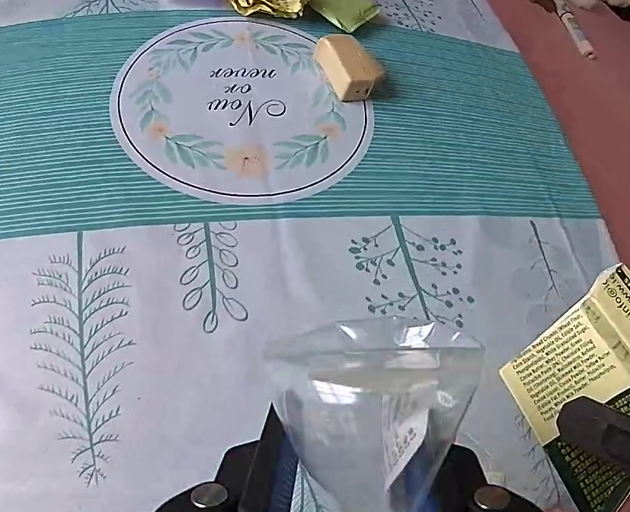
Give a pixel on a light green packet, and its distance along the optical axis in inches.

(344, 7), 16 in

